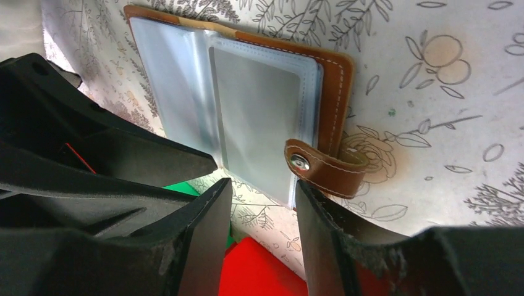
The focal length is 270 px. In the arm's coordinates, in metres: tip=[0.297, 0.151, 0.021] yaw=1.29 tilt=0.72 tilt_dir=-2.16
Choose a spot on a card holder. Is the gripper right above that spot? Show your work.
Card holder: pixel (333, 172)
Spot straight below the gripper: (273, 174)
Gap right in the picture ≈ 0.038 m
Gap up in the picture ≈ 0.030 m
Picture right, in the arm's axes = (cos(yaw), sin(yaw)) = (cos(1.29), sin(1.29)) = (0.277, 0.961)
Picture up, in the arm's axes = (-sin(yaw), cos(yaw)) = (-0.961, 0.277)
Move = gap right * picture right + gap up * picture up = 0.038 * (0.277, 0.961) + 0.030 * (-0.961, 0.277) = (-0.018, 0.045) m
Target = tip + move = (0.297, 0.151) + (-0.018, 0.045) = (0.279, 0.196) m
Length of the move = sqrt((-0.018)^2 + 0.045^2) = 0.048 m
Lined up (within 0.02 m)? 0.048 >= 0.02, so no
